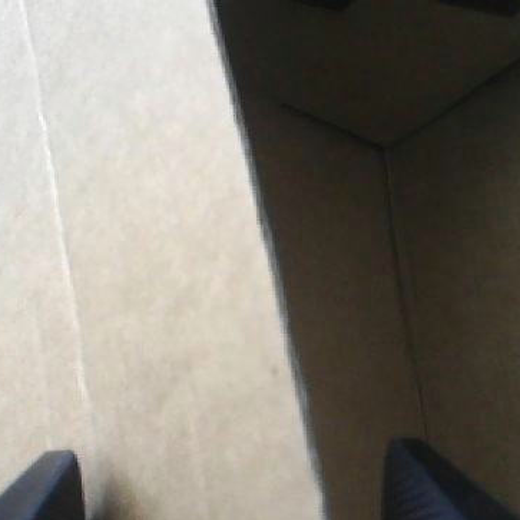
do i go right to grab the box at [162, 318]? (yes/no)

No

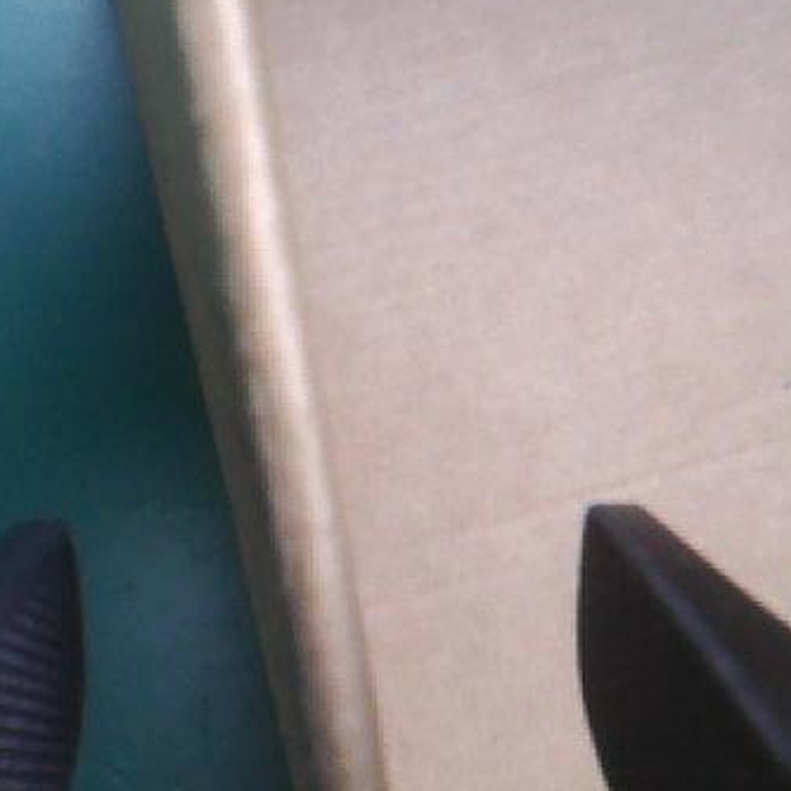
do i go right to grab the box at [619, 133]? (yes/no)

Yes

